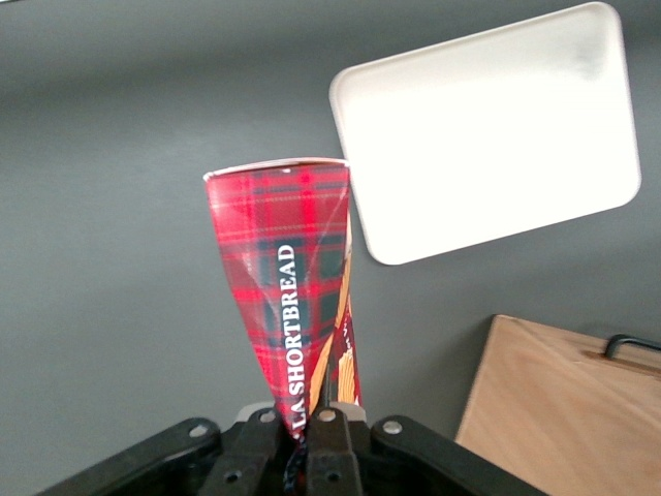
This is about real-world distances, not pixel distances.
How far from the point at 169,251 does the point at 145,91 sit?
21.3 centimetres

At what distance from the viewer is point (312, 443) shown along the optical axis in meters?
0.10

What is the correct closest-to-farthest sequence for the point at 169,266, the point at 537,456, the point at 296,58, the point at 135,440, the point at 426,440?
the point at 426,440, the point at 537,456, the point at 296,58, the point at 169,266, the point at 135,440

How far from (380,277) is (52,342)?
0.48 meters

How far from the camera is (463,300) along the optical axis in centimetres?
57.1

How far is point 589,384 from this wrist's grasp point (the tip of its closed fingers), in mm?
341

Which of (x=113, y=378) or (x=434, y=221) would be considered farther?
(x=113, y=378)

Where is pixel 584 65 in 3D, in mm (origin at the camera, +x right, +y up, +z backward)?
(327, 245, -519)

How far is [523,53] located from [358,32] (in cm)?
21.5

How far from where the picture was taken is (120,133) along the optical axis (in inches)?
20.78

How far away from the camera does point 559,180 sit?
54.3 cm

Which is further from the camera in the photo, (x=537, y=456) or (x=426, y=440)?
(x=537, y=456)

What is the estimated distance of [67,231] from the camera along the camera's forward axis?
54.8 cm

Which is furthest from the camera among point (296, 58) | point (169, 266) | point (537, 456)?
point (169, 266)

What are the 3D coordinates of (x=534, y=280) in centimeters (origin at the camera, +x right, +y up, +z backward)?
(28.6, -3.9, -56.8)

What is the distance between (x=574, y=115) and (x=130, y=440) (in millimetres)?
786

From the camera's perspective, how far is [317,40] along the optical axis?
0.51 metres

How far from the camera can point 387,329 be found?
0.58m

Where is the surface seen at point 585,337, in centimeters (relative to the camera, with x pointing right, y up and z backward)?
(35.3, -11.8, -55.8)

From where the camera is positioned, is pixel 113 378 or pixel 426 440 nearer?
pixel 426 440

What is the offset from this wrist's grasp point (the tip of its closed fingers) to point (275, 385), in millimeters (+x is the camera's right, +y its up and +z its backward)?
(-4, 15, 50)

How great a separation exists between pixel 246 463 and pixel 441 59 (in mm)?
544

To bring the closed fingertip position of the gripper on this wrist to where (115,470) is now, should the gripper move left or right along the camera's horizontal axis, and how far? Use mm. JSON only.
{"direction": "left", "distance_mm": 39}

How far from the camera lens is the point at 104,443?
60.3 centimetres

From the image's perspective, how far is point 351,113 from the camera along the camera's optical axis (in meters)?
0.53

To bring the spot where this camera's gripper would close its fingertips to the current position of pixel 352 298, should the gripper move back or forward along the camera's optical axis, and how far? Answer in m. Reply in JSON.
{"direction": "forward", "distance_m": 0.405}

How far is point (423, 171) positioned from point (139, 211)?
390mm
